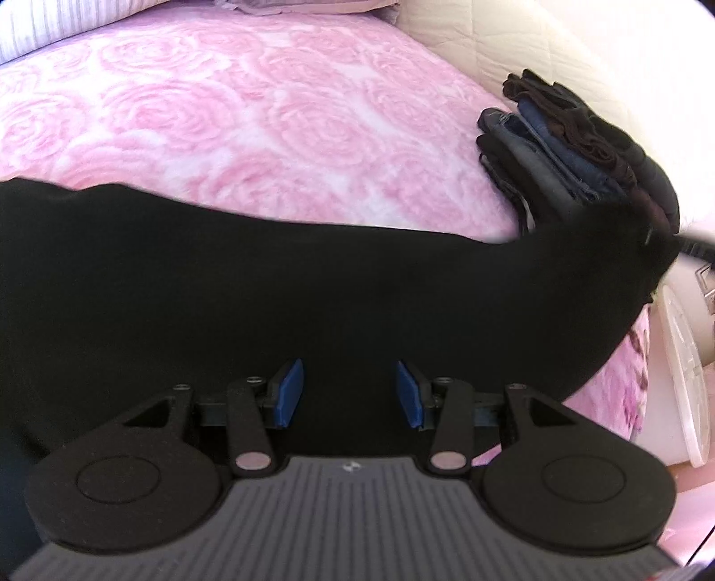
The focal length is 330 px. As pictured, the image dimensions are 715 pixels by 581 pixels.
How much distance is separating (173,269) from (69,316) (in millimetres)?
57

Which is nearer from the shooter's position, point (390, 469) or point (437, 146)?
point (390, 469)

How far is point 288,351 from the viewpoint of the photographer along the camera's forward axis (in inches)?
5.53

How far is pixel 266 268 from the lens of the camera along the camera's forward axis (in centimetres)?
15.4

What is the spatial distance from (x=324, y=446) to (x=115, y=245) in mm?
135

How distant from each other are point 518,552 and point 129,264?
0.567 feet

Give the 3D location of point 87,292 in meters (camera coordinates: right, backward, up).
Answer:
(-0.123, -0.116, 0.001)

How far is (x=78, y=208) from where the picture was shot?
0.419 ft

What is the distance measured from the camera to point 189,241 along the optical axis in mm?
147

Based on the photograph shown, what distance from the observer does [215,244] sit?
0.151 metres

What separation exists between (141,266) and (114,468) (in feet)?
0.366

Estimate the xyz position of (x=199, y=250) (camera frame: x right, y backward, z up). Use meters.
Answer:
(-0.075, -0.147, 0.021)

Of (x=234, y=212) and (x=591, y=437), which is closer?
(x=591, y=437)

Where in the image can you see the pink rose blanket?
(246, 111)

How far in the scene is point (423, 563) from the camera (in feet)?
0.122

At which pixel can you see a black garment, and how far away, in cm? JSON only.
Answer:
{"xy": [223, 277], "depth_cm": 14.5}

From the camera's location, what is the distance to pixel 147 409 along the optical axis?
0.250 ft

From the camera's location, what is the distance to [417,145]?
10.46 inches
